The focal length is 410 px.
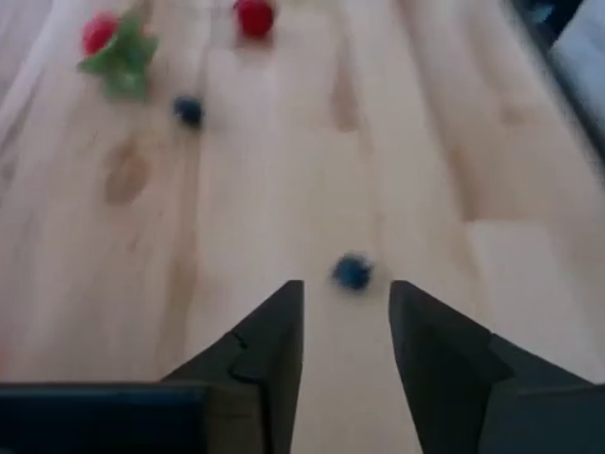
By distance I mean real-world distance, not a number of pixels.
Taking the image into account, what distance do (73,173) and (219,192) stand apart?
6.6cm

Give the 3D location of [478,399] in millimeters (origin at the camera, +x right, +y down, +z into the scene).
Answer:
(27, 26, 60)

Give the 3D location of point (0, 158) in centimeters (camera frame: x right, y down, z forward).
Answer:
(-13.7, -3.1, 18.8)

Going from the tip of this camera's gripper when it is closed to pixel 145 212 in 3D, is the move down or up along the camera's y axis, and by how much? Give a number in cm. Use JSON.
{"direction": "up", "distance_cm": 2.6}

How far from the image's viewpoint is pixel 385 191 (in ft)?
0.654

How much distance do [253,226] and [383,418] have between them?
0.304 feet

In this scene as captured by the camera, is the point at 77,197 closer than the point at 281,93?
Yes

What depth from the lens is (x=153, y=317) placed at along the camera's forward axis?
155 mm

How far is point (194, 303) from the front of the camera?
6.26 inches

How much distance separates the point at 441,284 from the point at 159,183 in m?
0.134

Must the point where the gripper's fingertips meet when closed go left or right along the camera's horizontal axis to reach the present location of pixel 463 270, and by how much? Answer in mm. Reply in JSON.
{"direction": "right", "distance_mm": 57}

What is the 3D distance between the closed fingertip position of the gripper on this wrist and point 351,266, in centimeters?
5.9

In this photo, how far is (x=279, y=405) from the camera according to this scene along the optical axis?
0.072m

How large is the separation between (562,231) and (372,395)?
129 mm

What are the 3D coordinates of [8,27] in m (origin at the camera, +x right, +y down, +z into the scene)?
(-0.171, -0.116, 0.242)

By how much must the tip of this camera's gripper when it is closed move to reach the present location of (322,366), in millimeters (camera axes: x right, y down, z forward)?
(-7, 31, 41)

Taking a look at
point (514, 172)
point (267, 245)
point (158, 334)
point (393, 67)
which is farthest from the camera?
point (393, 67)

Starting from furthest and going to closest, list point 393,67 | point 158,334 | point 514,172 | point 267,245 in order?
point 393,67, point 514,172, point 267,245, point 158,334

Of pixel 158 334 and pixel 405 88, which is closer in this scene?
pixel 158 334

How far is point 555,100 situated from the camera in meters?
0.253

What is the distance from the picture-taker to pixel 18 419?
0.119 ft

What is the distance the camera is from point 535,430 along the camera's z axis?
47 millimetres

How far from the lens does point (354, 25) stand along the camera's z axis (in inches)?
11.02

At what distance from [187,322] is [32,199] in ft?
0.294

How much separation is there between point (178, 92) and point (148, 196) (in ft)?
0.234

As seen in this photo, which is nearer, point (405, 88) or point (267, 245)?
point (267, 245)

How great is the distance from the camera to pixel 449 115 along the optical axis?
23.6 cm
